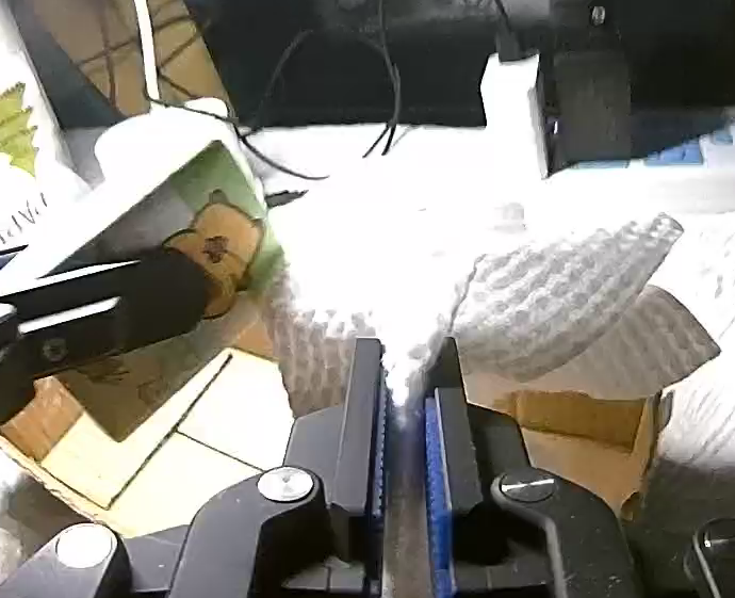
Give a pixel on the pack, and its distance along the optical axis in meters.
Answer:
(197,243), 0.142 meters

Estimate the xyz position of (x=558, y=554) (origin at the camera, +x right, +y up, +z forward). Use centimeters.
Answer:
(2.2, -3.1, 7.1)

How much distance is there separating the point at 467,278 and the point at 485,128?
33.3 centimetres

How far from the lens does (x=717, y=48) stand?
37.9 centimetres

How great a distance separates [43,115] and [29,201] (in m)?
0.058

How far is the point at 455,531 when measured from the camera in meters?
0.079

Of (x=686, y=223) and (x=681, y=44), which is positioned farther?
(x=681, y=44)

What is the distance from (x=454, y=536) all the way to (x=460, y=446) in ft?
0.057

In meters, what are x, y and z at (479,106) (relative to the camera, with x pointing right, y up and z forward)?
(0.076, 0.129, 0.425)

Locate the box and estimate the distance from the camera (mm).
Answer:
(154, 447), 290 mm

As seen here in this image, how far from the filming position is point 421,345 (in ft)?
0.391

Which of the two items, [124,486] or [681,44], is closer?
[124,486]

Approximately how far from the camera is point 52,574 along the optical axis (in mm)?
67

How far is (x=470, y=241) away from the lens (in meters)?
0.130

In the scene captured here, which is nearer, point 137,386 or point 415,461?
point 415,461

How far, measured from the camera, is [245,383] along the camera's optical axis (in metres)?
0.309

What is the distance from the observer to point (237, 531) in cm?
7.6

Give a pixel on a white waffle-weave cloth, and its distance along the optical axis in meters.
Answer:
(570, 308), 0.125 meters

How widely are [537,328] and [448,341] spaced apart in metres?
0.018

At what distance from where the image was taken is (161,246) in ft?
0.448
